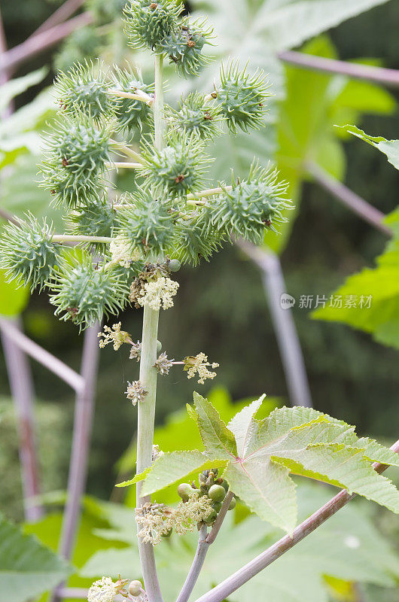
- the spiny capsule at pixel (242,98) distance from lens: 401 millimetres
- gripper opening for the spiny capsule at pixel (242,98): 29 millimetres
